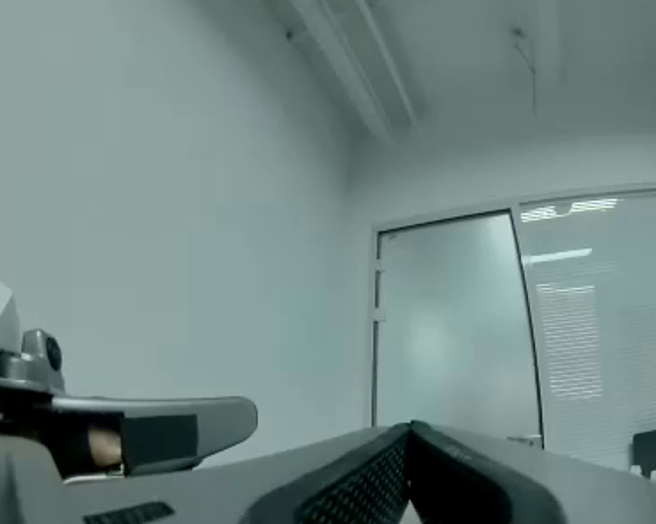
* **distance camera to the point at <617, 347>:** 75.4 centimetres
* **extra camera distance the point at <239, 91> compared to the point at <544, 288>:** 20.8 centimetres
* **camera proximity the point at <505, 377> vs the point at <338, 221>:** the point at <505, 377>
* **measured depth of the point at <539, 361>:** 96.3 centimetres
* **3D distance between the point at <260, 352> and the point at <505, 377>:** 119.0 centimetres
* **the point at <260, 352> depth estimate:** 119.5 centimetres
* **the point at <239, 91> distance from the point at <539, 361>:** 202.1 centimetres
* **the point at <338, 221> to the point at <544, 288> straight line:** 146.4 centimetres
